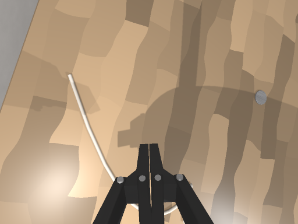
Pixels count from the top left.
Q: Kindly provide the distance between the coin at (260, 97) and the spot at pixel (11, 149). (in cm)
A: about 33.9 cm
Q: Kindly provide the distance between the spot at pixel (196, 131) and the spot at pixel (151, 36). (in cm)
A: about 14.4 cm
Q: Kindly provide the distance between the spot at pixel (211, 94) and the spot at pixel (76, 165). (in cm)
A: about 20.0 cm
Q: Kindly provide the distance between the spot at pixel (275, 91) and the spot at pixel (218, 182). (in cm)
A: about 18.0 cm
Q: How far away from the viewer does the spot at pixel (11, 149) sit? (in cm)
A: about 16.7 cm
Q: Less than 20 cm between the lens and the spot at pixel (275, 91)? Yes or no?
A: no
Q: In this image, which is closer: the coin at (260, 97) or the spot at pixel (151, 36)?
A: the spot at pixel (151, 36)
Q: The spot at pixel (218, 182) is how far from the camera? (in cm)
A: about 23.4 cm
